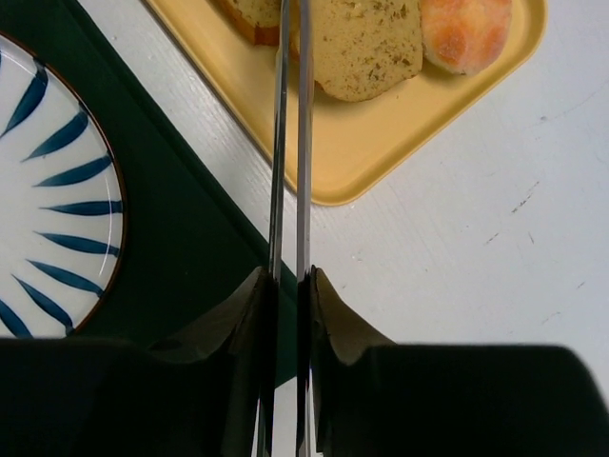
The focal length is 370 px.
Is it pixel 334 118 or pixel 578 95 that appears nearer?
pixel 334 118

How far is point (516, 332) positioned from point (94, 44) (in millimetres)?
378

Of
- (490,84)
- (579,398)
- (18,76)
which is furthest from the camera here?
(490,84)

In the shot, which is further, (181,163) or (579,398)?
(181,163)

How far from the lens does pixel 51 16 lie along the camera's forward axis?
0.622ft

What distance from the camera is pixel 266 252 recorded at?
237 millimetres

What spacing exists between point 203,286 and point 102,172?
3.50 inches

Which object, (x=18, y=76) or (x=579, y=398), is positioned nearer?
(x=579, y=398)

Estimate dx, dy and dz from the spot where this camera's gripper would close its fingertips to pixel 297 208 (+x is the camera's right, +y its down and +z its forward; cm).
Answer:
(0.1, -3.3, 9.9)

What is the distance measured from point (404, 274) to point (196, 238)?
160mm

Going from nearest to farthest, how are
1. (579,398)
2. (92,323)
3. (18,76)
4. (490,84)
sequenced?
1. (579,398)
2. (18,76)
3. (92,323)
4. (490,84)

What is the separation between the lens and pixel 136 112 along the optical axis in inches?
8.09

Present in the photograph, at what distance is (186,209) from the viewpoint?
222 millimetres

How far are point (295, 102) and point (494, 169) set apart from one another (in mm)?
165

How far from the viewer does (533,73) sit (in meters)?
0.279

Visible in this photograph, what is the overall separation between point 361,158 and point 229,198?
9.7 cm

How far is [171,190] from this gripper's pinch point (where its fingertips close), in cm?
10.8

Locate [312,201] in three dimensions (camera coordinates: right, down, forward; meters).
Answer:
(0.005, -0.022, 0.256)

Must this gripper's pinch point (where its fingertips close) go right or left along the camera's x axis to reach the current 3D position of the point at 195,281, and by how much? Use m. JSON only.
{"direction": "left", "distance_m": 0.062}

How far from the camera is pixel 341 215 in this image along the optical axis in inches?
10.59

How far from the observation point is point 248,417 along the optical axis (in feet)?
0.318

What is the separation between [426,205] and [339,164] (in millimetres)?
78

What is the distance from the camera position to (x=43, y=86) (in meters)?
0.199

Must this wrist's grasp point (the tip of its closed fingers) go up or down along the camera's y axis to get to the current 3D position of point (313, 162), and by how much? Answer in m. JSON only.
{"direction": "up", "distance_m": 0.065}

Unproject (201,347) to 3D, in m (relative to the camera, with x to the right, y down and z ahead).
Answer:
(-0.020, 0.022, 0.072)

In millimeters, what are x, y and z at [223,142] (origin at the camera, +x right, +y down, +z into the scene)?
(-53, -59, 241)

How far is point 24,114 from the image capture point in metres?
0.201
